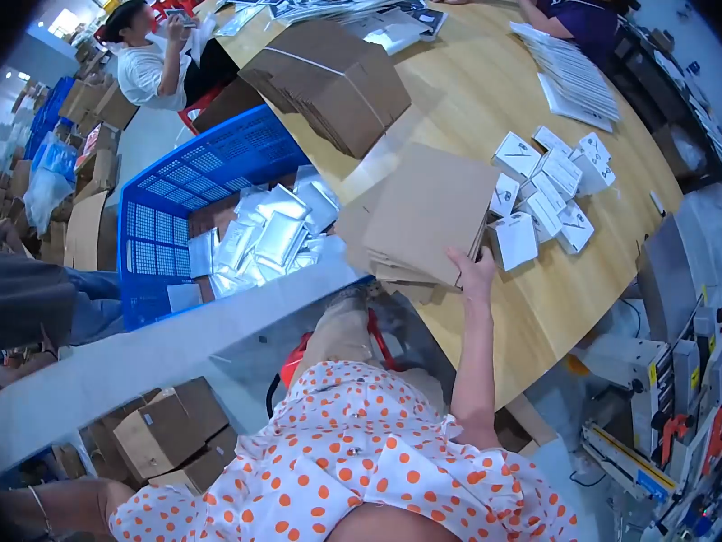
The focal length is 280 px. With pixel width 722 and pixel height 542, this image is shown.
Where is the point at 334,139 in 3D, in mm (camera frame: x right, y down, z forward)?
(-63, -309, 604)

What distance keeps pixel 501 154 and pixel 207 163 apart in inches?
44.91

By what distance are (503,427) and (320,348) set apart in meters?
1.29

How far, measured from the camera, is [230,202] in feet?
4.48

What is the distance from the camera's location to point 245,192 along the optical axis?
4.452 ft

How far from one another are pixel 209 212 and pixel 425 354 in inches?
55.05

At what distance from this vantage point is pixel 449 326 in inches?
22.68

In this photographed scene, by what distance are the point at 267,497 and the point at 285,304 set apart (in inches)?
15.36

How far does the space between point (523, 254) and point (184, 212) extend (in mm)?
1630

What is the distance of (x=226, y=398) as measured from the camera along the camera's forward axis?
129.2cm

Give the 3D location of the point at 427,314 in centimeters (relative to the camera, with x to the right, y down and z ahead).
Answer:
(14.4, 9.4, 58.9)

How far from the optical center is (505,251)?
1.718 ft

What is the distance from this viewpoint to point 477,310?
0.42 m

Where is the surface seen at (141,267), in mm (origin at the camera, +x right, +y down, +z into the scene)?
(-1027, -33, 1009)

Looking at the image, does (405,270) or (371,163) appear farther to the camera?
(371,163)

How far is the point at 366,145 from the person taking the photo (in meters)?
0.63

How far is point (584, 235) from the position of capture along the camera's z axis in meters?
0.52

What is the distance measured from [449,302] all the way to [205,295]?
3.998 ft

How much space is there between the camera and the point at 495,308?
577mm
